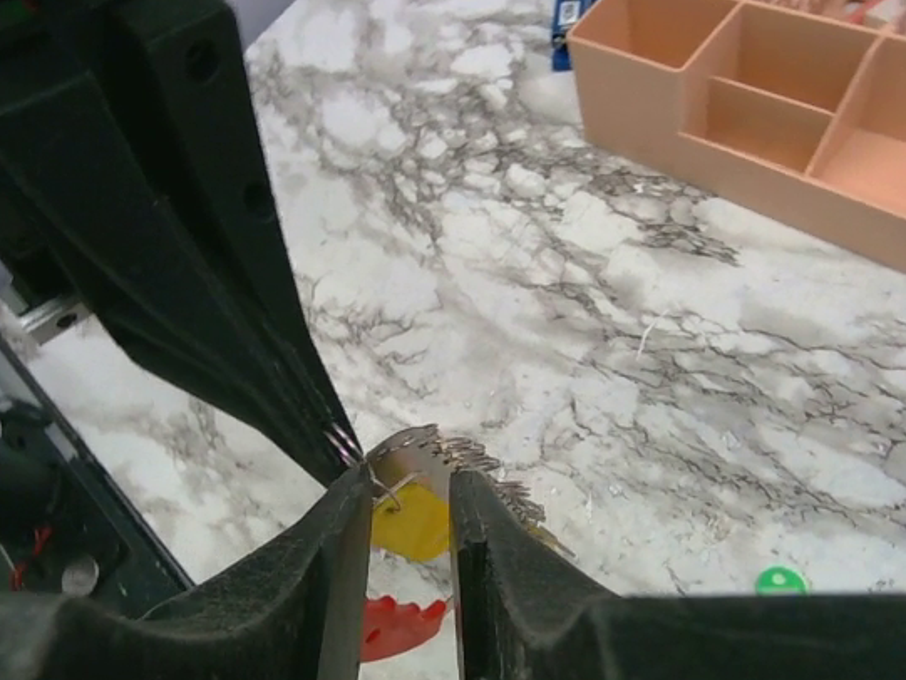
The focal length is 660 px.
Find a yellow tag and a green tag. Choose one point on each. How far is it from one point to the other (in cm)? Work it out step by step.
Yellow tag: at (412, 531), depth ≈ 19.6 cm
Green tag: at (777, 580), depth ≈ 32.7 cm
Difference in the image plane ≈ 18.4 cm
Depth difference = 32.7 − 19.6 = 13.1 cm
Distance = √(difference in the image plane² + depth difference²) = √(18.4² + 13.1²) = 22.6 cm
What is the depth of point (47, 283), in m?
0.178
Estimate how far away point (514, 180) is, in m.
0.490
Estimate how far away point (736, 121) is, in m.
0.407
